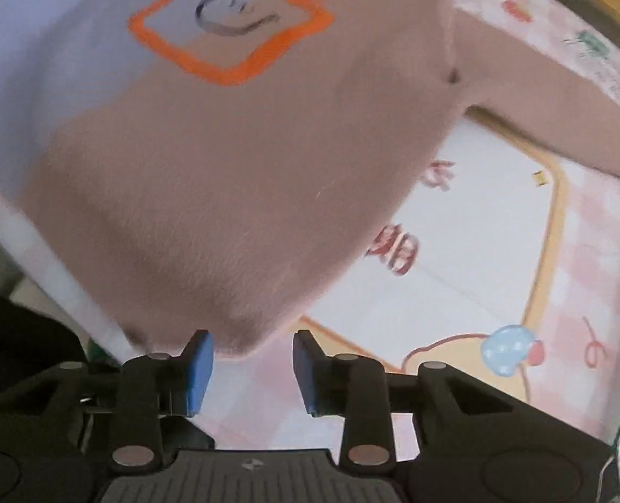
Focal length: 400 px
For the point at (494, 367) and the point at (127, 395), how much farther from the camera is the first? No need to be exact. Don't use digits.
fourteen centimetres
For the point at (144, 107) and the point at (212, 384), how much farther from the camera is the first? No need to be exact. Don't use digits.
four centimetres
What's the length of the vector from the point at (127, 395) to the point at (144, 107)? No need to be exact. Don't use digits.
twenty-two centimetres
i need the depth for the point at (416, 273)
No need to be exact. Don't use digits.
twenty-three centimetres
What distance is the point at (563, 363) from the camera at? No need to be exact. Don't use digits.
twenty-two centimetres
